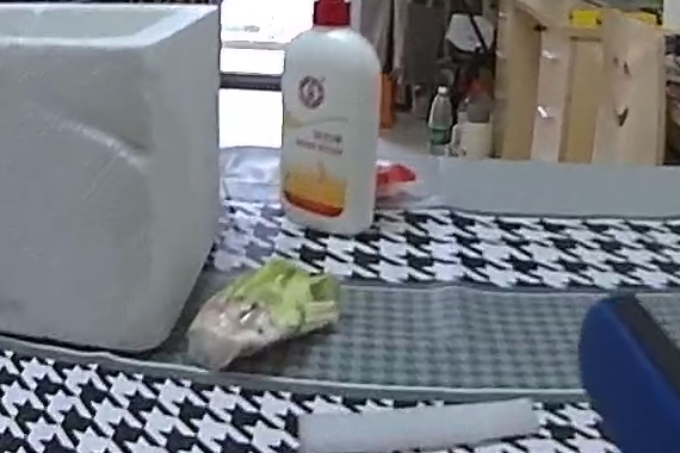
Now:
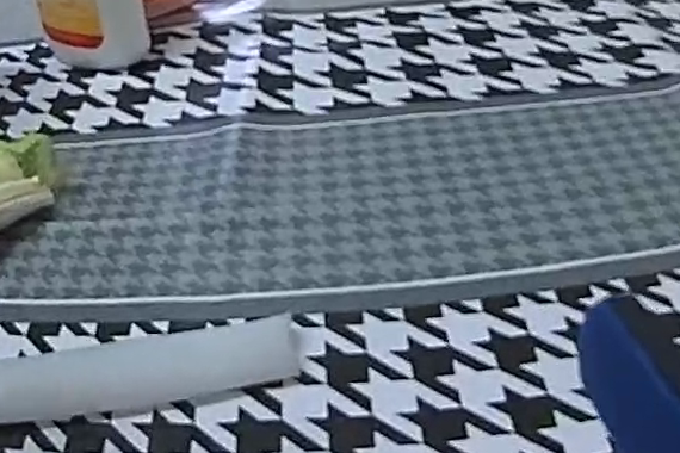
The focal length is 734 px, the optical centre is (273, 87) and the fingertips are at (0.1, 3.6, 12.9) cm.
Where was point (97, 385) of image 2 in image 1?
[407, 433]
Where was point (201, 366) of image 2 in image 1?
[476, 424]
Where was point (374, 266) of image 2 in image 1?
[566, 380]
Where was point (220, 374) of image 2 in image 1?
[489, 430]
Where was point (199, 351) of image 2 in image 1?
[474, 416]
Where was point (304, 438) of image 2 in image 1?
out of view
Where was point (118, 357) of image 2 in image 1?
[419, 417]
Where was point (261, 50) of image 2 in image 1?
[456, 238]
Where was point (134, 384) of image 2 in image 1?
[433, 433]
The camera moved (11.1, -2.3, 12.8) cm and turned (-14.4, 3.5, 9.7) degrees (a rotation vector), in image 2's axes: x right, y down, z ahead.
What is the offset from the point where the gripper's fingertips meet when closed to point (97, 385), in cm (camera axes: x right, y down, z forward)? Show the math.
In image 1: (407, 433)
Lens distortion: too large to triangulate
Depth ≈ 19.2 cm
Right of the camera ≈ -5.0 cm
Down from the camera ≈ 8.5 cm
From the fingertips = (right, down, depth) - fingertips = (-5.0, 8.5, 19.2) - (0.1, 3.6, 12.9) = (-5.1, 4.9, 6.3) cm
Between the fingers? no
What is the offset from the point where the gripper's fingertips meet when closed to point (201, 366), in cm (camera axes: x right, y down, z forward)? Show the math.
In image 1: (476, 424)
Lens distortion: too large to triangulate
Depth ≈ 19.5 cm
Right of the camera ≈ -2.0 cm
Down from the camera ≈ 7.8 cm
From the fingertips = (right, down, depth) - fingertips = (-2.0, 7.8, 19.5) - (0.1, 3.6, 12.9) = (-2.1, 4.2, 6.6) cm
Between the fingers? no
